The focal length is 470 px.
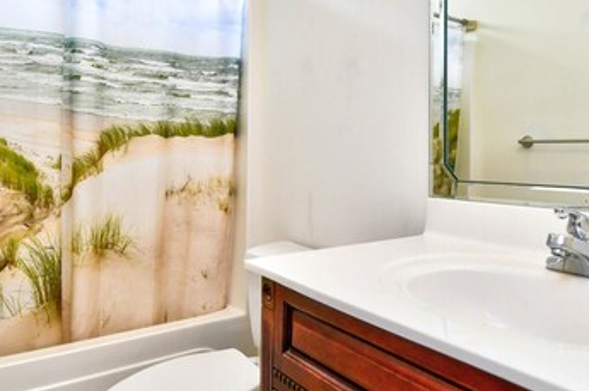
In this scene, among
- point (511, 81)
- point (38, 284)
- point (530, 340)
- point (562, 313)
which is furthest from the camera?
point (38, 284)

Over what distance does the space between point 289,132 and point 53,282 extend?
992 millimetres

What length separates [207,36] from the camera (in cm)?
195

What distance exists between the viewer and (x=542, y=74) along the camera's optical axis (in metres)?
1.01

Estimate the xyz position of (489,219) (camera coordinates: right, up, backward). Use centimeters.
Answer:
(46, -5, -107)

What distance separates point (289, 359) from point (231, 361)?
2.28ft

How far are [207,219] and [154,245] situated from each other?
0.22 metres

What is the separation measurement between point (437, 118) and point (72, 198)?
4.35ft

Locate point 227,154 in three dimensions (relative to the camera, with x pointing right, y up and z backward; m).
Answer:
(-0.27, 0.18, -2.04)

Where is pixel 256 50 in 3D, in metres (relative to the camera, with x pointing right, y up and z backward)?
(-0.15, 0.62, -1.96)

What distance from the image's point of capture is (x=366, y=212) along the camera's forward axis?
4.69 feet

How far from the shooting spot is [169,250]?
1978mm

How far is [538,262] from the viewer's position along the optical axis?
3.02 ft

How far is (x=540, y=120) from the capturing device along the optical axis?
1.02 meters

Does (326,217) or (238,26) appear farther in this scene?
(238,26)

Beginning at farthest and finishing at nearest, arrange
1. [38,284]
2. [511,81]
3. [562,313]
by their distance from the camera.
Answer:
[38,284] → [511,81] → [562,313]

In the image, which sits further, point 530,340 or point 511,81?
point 511,81

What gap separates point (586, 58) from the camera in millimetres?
924

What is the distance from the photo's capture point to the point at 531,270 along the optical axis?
0.88 meters

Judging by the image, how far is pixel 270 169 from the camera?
6.26 feet

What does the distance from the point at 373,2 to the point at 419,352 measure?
1087 mm

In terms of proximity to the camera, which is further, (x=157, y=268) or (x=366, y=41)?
(x=157, y=268)

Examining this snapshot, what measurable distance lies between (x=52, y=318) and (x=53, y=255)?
22 centimetres
